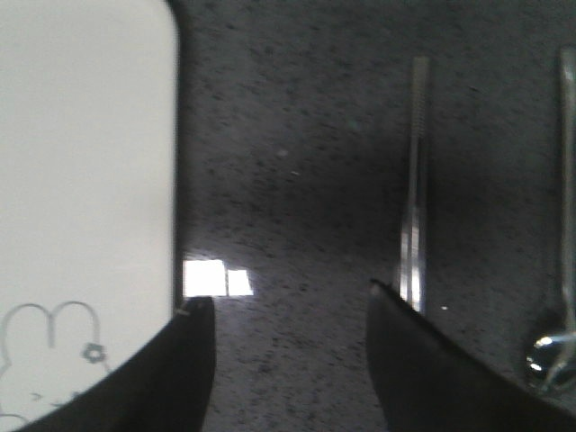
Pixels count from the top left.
Question: In the image seen by the wrist camera, must the arm shift upward or downward to aim at the spoon at x=551, y=359?
Answer: down

Question: Should you shift left or right to be lined up with the spoon at x=551, y=359?
Answer: right

Question: If the hand keeps moving straight where it points, how far until the fingertips are level with the spoon at x=551, y=359, in cm? Number only.
Answer: 9.4

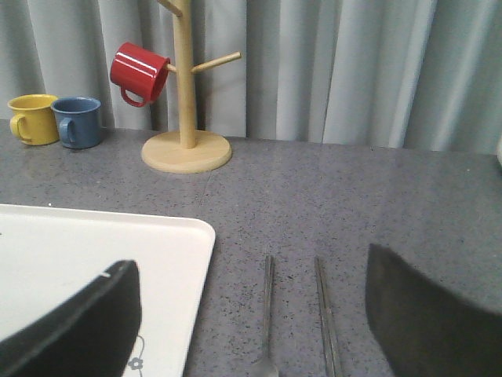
Question: Should you shift left or right to be lined up with the tray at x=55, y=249?
Answer: left

Question: If the hand keeps moving straight where it points, how far until the fingertips are level with the tray, in cm? Number only.
Answer: 27.6

